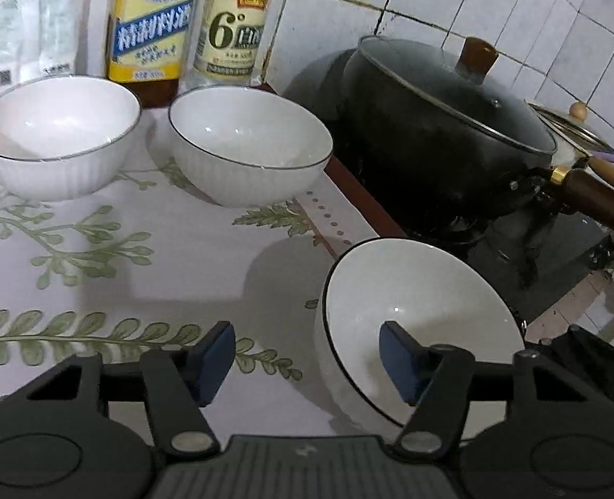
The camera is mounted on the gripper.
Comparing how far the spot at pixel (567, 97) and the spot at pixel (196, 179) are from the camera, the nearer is the spot at pixel (196, 179).
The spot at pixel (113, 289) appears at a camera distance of 20.3 cm.
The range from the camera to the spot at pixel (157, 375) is 8.4 cm.
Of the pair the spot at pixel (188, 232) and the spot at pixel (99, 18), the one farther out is the spot at pixel (99, 18).
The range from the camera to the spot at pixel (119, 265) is 21.5 cm.
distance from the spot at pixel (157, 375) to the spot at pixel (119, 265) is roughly 15.3 cm
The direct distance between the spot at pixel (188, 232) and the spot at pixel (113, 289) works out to 6.8 cm.
